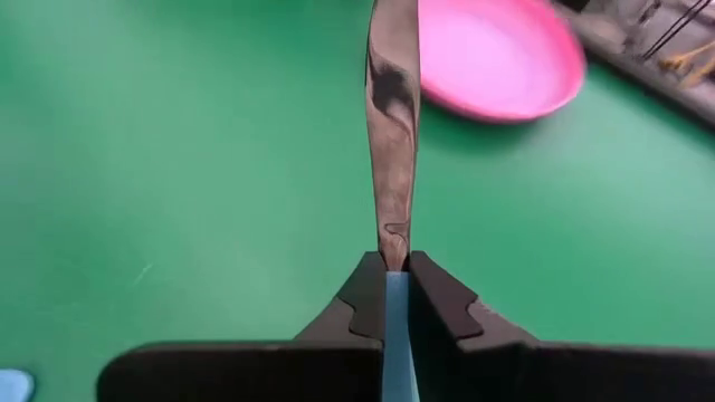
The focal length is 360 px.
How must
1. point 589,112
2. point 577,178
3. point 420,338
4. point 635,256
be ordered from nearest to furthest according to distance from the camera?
point 420,338 < point 635,256 < point 577,178 < point 589,112

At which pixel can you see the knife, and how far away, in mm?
[393,124], 107 mm

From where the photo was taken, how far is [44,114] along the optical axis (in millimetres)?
235

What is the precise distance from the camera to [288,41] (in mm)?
310

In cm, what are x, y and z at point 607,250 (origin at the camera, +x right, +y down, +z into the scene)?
(19.3, 3.7, 27.8)

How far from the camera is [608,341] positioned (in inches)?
9.60

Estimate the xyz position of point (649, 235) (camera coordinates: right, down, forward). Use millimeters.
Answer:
(239, 26, 294)

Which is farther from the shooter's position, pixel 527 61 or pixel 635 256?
pixel 527 61

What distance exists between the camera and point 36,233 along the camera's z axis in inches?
7.95

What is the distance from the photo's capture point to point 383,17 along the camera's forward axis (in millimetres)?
104

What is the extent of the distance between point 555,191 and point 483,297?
0.121 m

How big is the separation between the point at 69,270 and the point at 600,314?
0.336 meters

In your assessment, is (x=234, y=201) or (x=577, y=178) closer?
(x=234, y=201)

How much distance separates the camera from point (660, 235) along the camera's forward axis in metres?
0.296

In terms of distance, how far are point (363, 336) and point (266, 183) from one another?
0.200 m

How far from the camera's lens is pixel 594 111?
35.3 cm

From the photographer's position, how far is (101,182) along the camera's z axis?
223 millimetres

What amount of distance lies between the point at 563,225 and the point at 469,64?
0.548 feet
